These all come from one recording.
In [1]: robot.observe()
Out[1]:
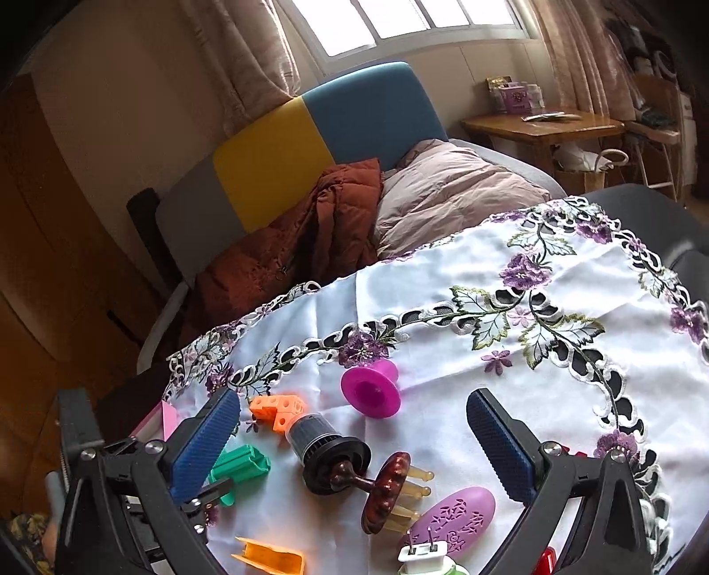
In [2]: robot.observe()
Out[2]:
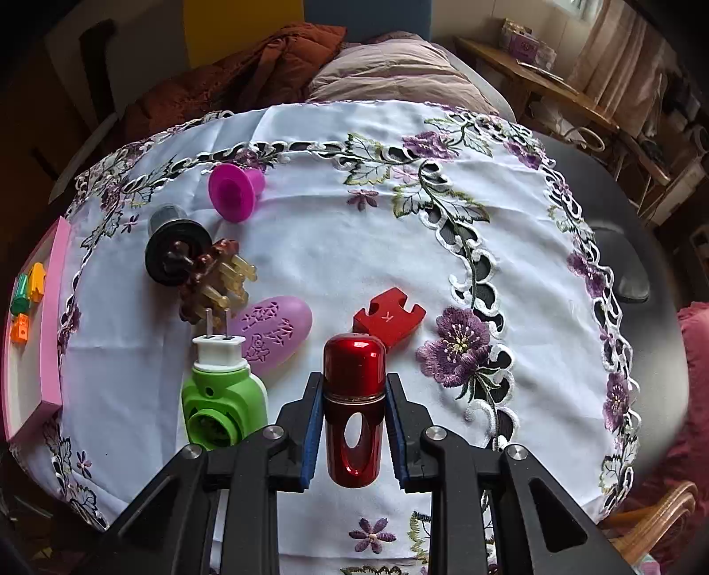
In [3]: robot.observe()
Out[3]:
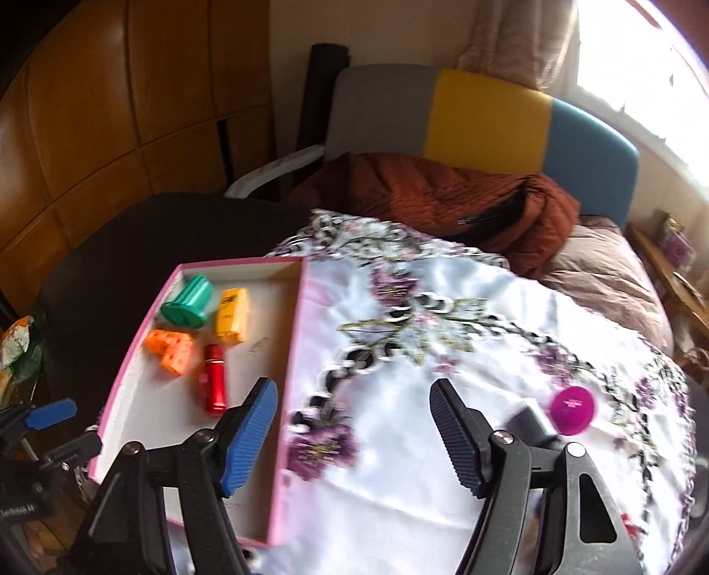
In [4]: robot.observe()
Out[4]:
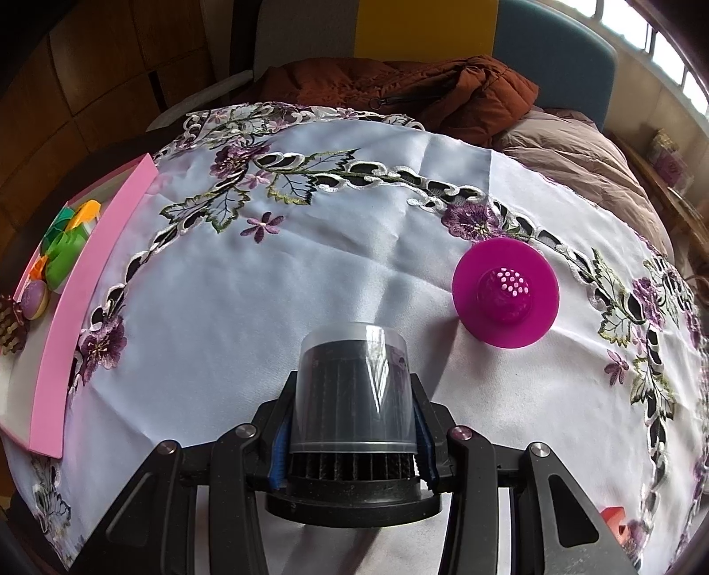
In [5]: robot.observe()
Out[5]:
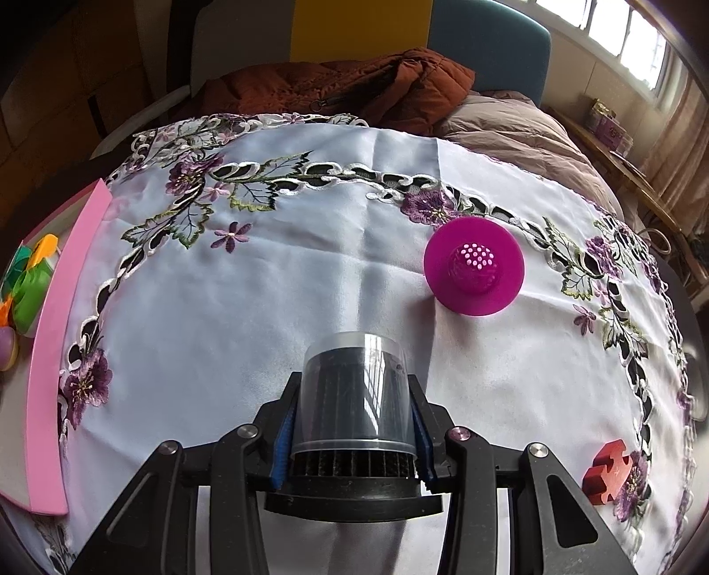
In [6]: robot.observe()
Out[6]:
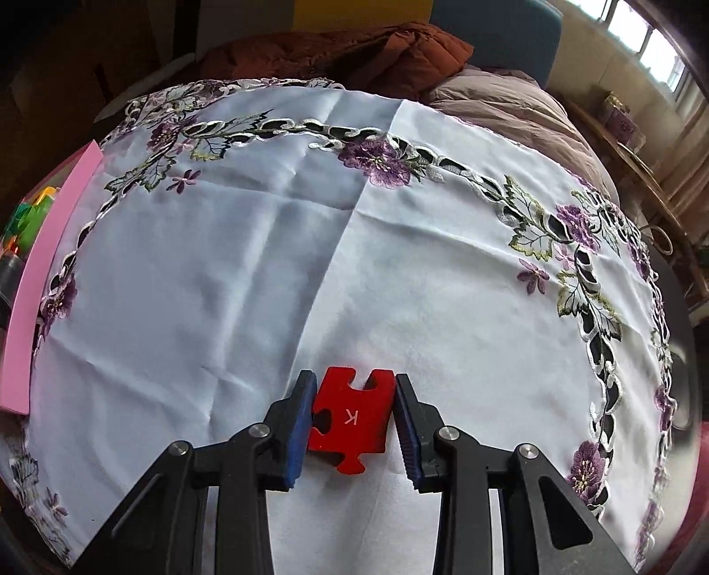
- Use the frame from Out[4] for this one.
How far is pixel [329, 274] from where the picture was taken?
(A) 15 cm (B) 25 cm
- A
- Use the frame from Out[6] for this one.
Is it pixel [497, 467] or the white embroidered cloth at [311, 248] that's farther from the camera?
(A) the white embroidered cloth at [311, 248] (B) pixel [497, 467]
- A
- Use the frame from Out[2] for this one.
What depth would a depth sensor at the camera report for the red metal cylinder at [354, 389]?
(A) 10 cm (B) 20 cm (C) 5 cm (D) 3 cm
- A
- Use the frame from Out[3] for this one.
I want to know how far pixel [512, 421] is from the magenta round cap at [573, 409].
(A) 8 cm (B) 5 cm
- A
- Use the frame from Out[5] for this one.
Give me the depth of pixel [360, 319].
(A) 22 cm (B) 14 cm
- B
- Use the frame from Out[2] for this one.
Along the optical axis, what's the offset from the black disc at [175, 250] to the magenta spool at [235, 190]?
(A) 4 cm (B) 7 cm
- A
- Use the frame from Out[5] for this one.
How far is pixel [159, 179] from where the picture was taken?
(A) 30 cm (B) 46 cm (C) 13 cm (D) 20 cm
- D
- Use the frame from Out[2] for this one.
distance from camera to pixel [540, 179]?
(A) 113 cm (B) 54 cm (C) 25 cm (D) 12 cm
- C
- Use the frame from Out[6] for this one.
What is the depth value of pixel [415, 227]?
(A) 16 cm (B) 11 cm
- A
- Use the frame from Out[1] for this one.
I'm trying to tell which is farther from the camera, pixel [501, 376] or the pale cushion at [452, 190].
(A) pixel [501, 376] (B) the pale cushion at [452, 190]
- B
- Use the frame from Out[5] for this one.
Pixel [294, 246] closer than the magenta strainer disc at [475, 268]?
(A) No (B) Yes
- A
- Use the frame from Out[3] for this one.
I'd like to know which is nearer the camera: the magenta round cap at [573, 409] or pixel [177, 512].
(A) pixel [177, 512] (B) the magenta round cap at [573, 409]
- A
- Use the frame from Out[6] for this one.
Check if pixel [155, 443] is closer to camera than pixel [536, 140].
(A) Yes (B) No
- A
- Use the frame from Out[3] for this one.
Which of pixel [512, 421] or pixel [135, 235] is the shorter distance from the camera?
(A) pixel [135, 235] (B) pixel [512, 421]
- B
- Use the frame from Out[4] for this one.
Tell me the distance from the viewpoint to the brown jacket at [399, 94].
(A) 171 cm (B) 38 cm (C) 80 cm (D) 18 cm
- B
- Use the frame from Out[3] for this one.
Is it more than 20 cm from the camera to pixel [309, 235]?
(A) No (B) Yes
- B
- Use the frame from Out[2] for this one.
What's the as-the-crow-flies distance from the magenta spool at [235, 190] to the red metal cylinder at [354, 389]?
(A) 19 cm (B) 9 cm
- A
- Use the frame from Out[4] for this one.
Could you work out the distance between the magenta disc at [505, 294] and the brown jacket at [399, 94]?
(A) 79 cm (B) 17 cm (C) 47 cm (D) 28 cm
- C
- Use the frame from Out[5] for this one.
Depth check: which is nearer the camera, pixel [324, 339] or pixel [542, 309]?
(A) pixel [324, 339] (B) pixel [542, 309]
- A
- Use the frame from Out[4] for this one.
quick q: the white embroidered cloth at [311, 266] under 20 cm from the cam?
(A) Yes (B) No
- A
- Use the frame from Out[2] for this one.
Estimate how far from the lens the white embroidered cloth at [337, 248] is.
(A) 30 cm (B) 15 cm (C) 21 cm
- C
